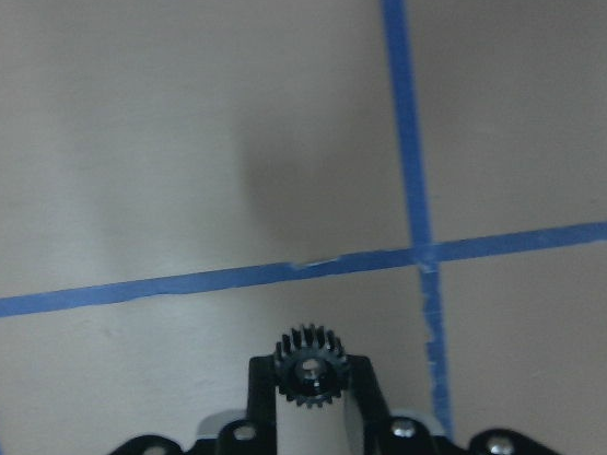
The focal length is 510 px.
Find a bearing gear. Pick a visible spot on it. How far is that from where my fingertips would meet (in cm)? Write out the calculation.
Where the fingertips would meet: at (309, 387), depth ≈ 16.0 cm
Bearing gear: at (312, 366), depth ≈ 15.3 cm
Forward = object depth − fingertip depth = 15.3 − 16.0 = -0.7 cm
Right of the fingertips ≈ 0.0 cm
Down from the fingertips ≈ -0.9 cm
Distance = √(forward² + right² + down²) = √((-0.7)² + 0.0² + (-0.9)²) = 1.1 cm
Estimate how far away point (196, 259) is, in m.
0.244
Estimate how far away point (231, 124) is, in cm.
22.8
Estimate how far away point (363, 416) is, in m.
0.123
